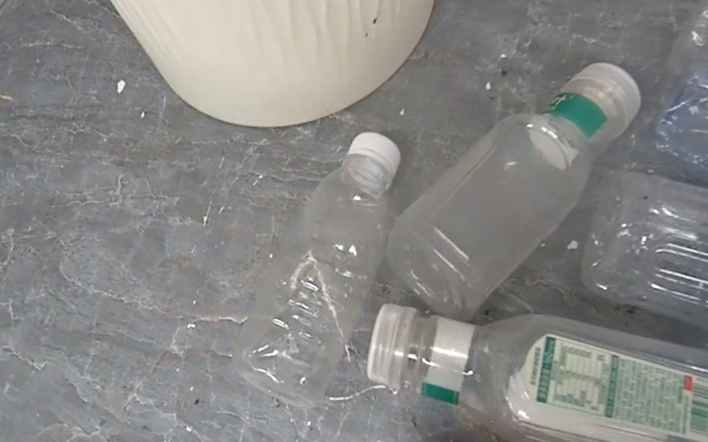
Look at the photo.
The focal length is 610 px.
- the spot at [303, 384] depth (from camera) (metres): 0.345
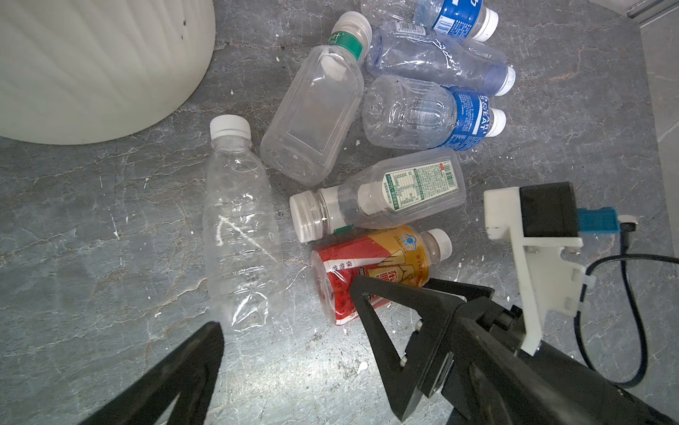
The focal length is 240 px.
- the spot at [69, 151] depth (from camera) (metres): 0.186
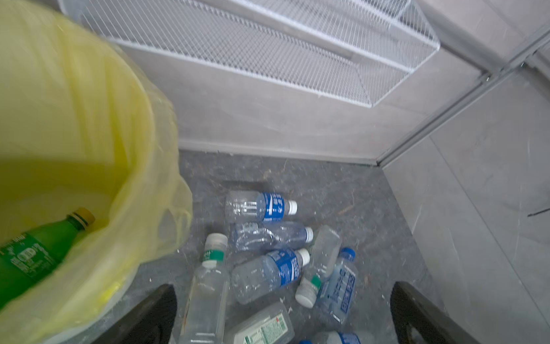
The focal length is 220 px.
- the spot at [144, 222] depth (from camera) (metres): 0.157
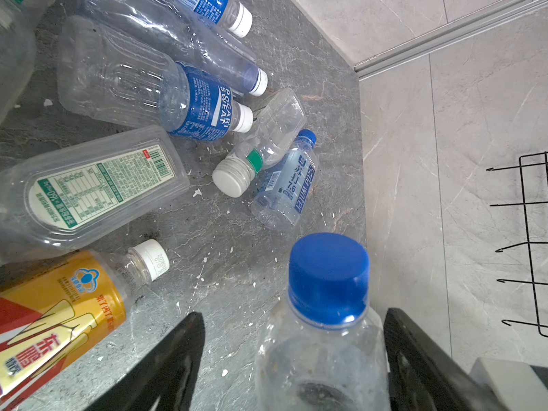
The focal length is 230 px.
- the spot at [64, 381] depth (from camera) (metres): 0.194
